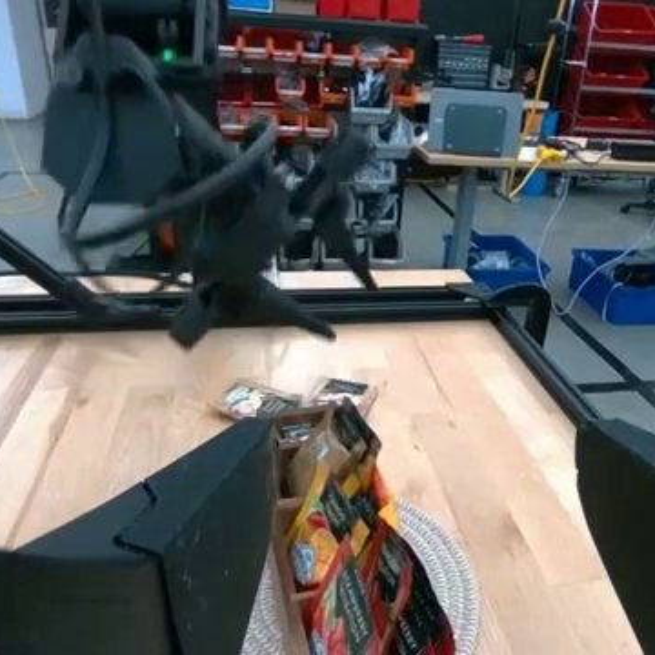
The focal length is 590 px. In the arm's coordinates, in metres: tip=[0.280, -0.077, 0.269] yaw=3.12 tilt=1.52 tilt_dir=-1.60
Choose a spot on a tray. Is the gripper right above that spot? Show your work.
Tray: pixel (453, 575)
Where the gripper would land: below the image
Offset right in the image ≈ 0.060 m
Offset up in the image ≈ 0.217 m
Image right, in the arm's axes = (cos(yaw), sin(yaw)) = (cos(3.12), sin(3.12)) = (-1.000, 0.022)
Image up, in the arm's axes = (-sin(yaw), cos(yaw)) = (-0.022, -1.000)
Move = offset right * image right + offset up * image up = 0.060 * (-1.000, 0.022) + 0.217 * (-0.022, -1.000) = (-0.065, -0.216) m
New position = tip + move = (0.280, -0.077) + (-0.065, -0.216) = (0.215, -0.293) m
Length of the move = sqrt((-0.065)^2 + (-0.216)^2) = 0.226 m
Lined up (within 0.02 m)? 0.226 >= 0.02, so no
